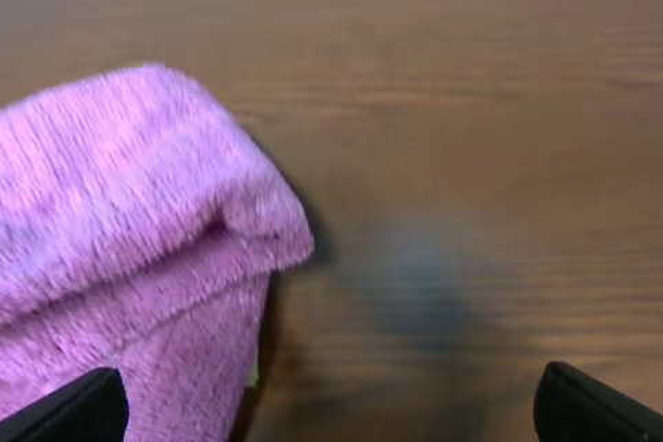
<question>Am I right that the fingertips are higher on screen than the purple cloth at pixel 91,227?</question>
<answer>No.</answer>
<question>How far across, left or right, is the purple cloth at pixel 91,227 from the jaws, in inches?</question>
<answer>Best guess: 3.3 in left.</answer>
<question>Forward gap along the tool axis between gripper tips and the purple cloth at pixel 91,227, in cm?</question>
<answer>7.6 cm along the approach axis.</answer>
